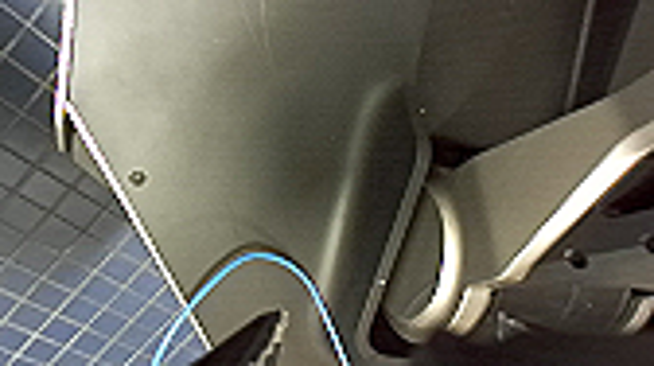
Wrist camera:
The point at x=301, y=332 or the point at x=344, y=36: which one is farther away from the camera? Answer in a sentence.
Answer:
The point at x=301, y=332 is the more distant one.
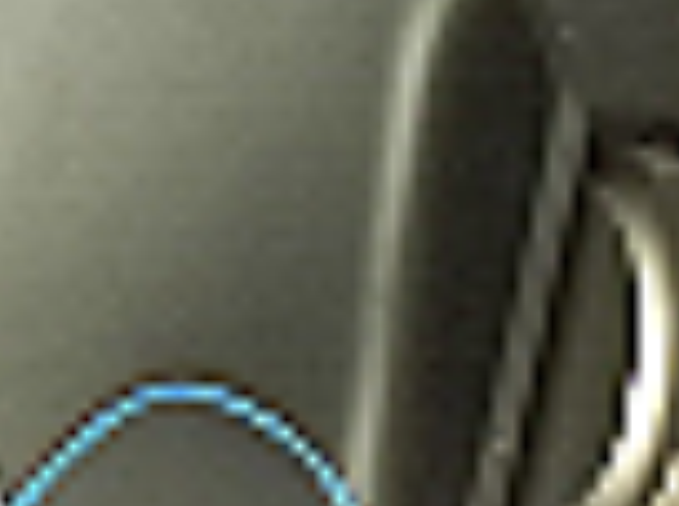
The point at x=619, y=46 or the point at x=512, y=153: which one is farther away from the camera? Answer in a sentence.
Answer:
The point at x=619, y=46 is the more distant one.
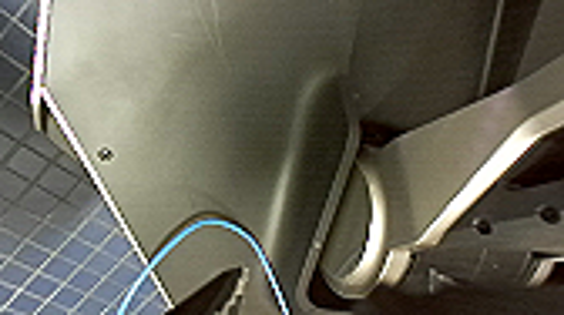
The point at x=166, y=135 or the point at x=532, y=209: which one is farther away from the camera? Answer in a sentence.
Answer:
The point at x=166, y=135 is the more distant one.
